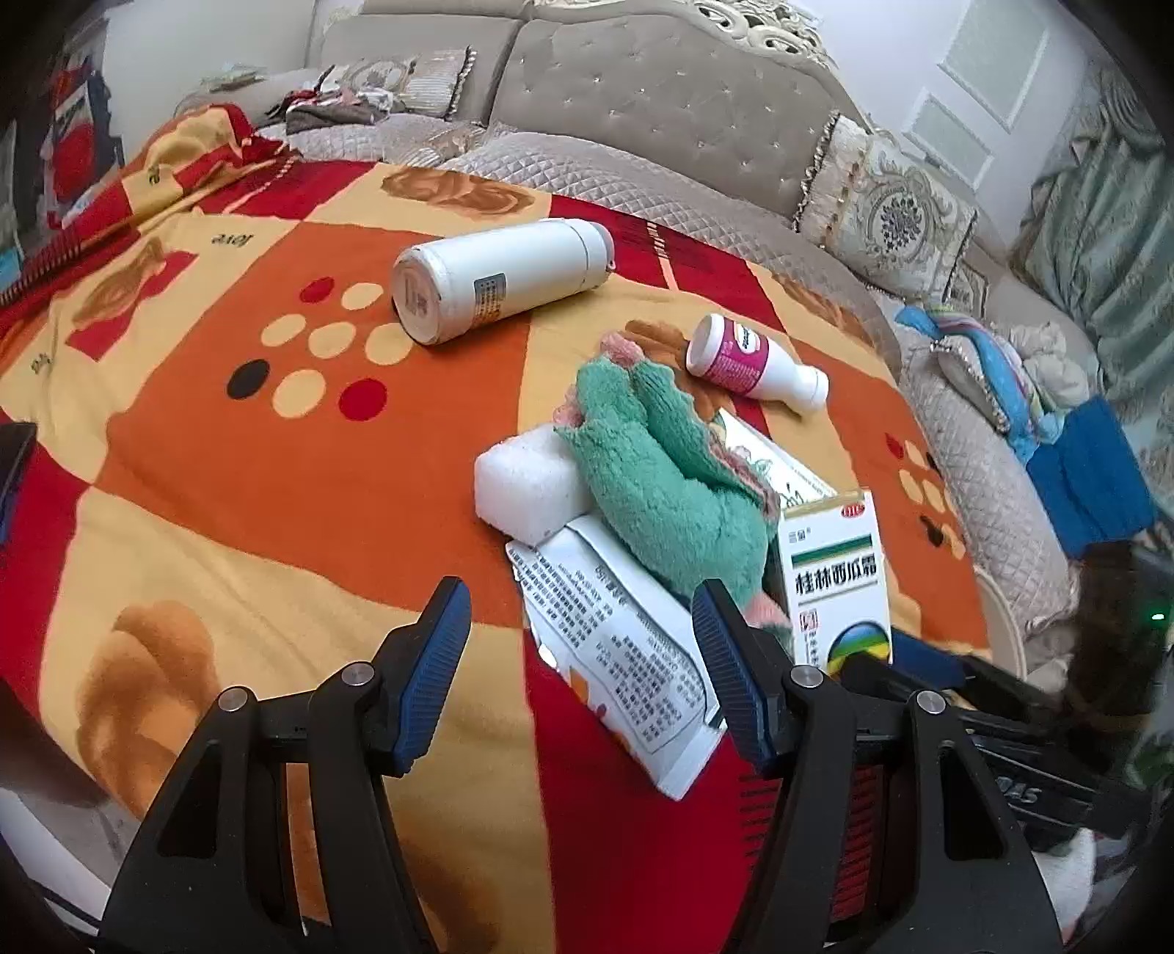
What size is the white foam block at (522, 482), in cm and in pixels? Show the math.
Physical size ~ 4.5 cm
Endpoints: (503, 441), (549, 537)
Size in pixels = sqrt((549 - 503)**2 + (537 - 441)**2) = 106 px
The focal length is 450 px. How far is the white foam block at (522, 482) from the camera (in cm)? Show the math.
Depth = focal length * physical size / size in pixels = 450 * 4.5 / 106 = 19.1 cm
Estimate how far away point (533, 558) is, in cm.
19.2
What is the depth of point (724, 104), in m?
1.045
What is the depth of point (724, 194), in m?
1.277
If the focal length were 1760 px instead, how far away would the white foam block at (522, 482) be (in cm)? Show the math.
Depth = focal length * physical size / size in pixels = 1760 * 4.5 / 106 = 74.7 cm
